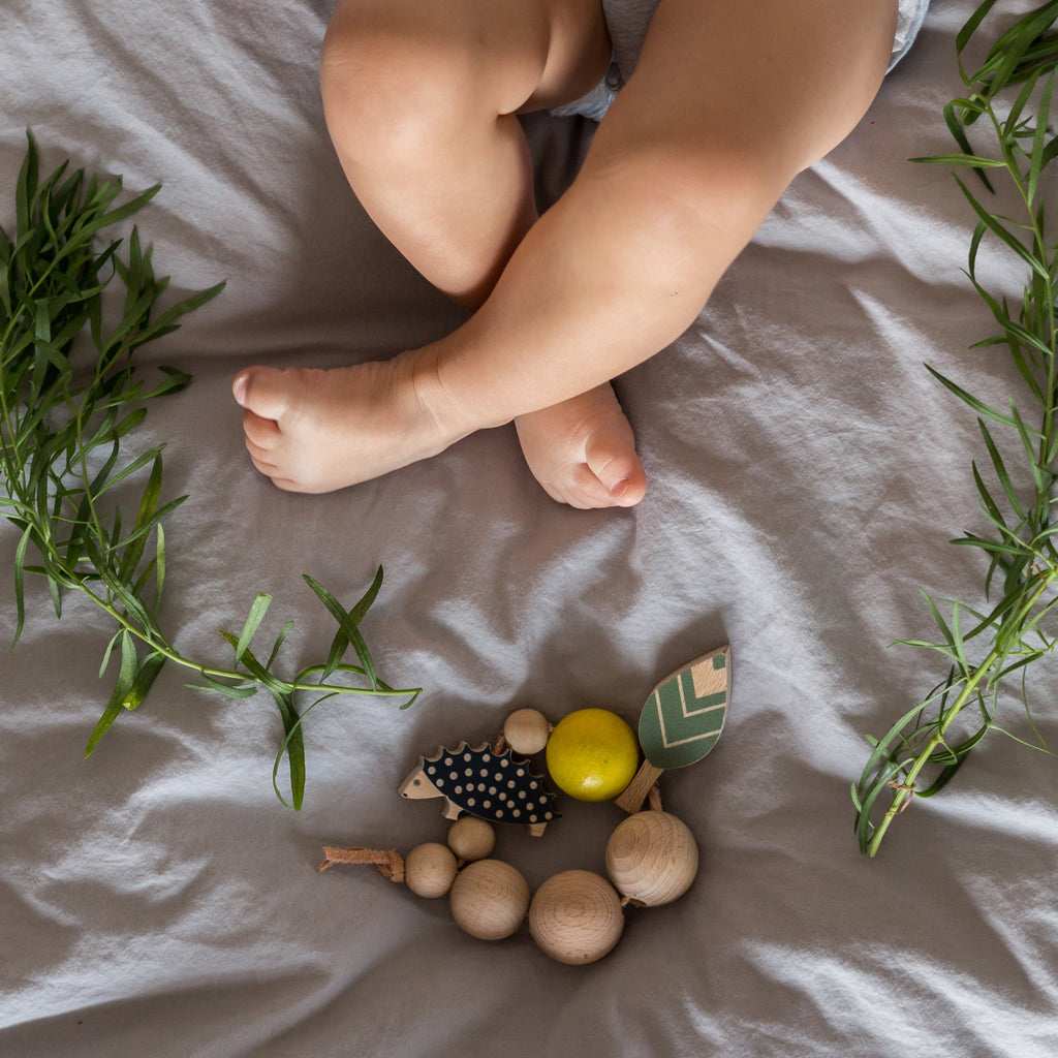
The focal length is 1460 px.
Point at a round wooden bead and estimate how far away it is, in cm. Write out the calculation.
Pixel: (576, 918)
Opposite edges: (529, 911), (623, 924)
Size in pixels = √((623 − 529)² + (924 − 911)²) = 95 px
Real size ≈ 4.4 cm
Distance = focal length × real size ÷ size in pixels = 1460 × 4.4 ÷ 95 = 67.6 cm
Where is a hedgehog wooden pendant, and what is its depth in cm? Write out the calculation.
Pixel: (483, 786)
Opposite edges: (414, 769), (559, 813)
Size in pixels = √((559 − 414)² + (813 − 769)²) = 152 px
Real size ≈ 7.3 cm
Distance = focal length × real size ÷ size in pixels = 1460 × 7.3 ÷ 152 = 70.1 cm
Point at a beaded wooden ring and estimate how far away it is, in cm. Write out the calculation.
Pixel: (525, 799)
Opposite edges: (318, 869), (721, 729)
Size in pixels = √((721 − 318)² + (869 − 729)²) = 427 px
Real size ≈ 20.5 cm
Distance = focal length × real size ÷ size in pixels = 1460 × 20.5 ÷ 427 = 70.1 cm
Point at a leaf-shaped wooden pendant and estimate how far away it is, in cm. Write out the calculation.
Pixel: (681, 720)
Opposite edges: (624, 809), (728, 647)
Size in pixels = √((728 − 624)² + (809 − 647)²) = 193 px
Real size ≈ 9.3 cm
Distance = focal length × real size ÷ size in pixels = 1460 × 9.3 ÷ 193 = 70.4 cm
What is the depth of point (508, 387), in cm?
68.4
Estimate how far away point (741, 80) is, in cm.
63.4
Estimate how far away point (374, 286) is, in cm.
79.1
